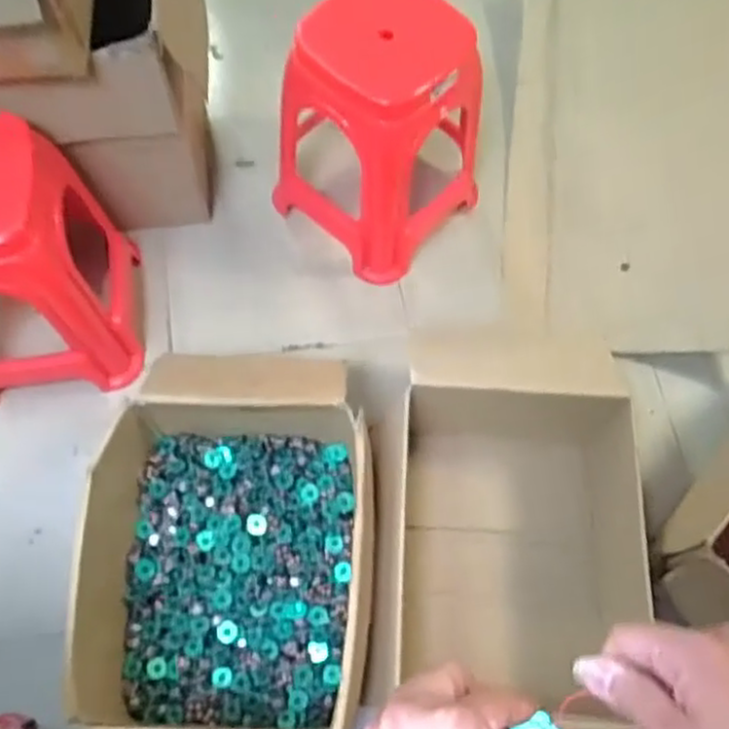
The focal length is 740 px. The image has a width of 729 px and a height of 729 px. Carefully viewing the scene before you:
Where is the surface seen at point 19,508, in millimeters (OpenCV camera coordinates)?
(-665, 278, 1416)

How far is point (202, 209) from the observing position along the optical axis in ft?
5.357

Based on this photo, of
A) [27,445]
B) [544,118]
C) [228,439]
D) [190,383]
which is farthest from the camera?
[544,118]

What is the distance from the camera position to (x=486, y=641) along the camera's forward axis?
4.228ft

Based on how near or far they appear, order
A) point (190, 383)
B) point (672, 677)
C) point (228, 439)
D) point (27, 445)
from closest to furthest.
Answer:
point (672, 677)
point (190, 383)
point (228, 439)
point (27, 445)

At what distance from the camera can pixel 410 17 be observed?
4.256 ft

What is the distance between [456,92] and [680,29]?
66.1 centimetres

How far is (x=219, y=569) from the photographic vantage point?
4.051 ft

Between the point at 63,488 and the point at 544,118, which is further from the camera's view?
the point at 544,118

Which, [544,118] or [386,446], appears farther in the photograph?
[544,118]

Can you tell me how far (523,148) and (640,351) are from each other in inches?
22.08

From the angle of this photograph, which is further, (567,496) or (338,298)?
(338,298)

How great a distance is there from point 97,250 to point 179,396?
43.0cm

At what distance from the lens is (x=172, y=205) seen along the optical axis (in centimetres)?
155.9

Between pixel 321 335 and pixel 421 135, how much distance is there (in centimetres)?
47.7

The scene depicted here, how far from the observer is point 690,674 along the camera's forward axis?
33.7cm

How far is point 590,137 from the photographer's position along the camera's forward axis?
1694 mm

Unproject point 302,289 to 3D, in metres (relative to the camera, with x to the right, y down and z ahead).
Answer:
(-0.137, -0.164, 1.629)

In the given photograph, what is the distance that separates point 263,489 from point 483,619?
17.96 inches

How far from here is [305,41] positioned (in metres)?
1.285

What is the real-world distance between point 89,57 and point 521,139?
0.991 meters

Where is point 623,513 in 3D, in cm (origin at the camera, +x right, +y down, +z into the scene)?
(44.0, 25.4, 123.9)

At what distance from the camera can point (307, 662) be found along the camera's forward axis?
1225mm
